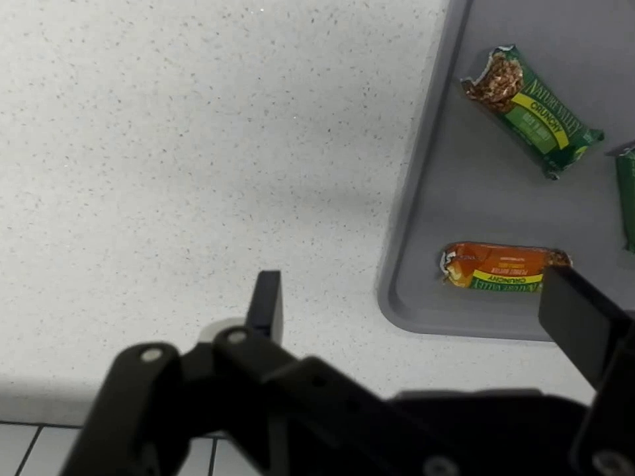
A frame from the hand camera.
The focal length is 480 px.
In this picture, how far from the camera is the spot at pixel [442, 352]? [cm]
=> 54.2 centimetres
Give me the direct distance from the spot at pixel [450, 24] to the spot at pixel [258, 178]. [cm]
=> 19.2 centimetres
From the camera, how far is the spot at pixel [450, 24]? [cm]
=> 33.7 centimetres
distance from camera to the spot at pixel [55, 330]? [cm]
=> 50.0 centimetres
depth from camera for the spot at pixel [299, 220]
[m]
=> 0.441 metres
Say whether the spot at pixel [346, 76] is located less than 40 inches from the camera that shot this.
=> yes
